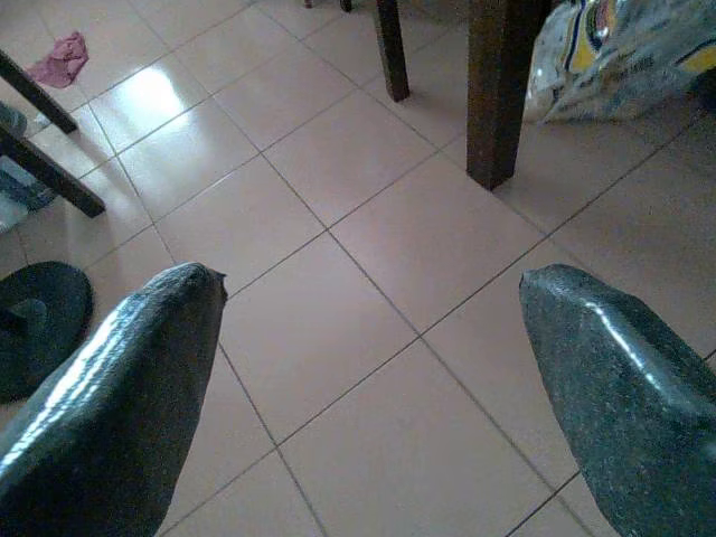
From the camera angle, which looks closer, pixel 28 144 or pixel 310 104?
pixel 28 144

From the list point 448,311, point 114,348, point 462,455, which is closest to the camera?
point 114,348

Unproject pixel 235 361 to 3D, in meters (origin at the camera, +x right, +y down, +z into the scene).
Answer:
(-0.218, 0.179, 0.806)

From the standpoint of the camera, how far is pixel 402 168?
0.932 m

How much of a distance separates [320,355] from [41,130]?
1057mm

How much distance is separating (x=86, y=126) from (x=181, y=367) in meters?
1.373

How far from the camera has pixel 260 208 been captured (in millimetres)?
953

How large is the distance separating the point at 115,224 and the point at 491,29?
85.8 cm

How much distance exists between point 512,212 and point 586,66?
0.300 meters

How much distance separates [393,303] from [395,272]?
0.202 ft

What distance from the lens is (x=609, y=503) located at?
70 millimetres

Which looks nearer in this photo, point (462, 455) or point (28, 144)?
point (462, 455)

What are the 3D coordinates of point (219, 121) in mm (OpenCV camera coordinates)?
(-337, -343, 1103)

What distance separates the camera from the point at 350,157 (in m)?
0.971

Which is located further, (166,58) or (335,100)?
(166,58)

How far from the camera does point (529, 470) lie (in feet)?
2.085

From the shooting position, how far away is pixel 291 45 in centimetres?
119.2

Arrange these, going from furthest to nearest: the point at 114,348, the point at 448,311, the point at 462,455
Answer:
the point at 448,311, the point at 462,455, the point at 114,348

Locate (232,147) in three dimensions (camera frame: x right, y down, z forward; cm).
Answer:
(-29.3, -26.7, 105.4)

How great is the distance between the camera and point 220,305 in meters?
0.102

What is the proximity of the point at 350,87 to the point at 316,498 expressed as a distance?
86.6cm

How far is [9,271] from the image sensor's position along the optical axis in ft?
3.293

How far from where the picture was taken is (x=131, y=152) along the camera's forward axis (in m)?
1.114
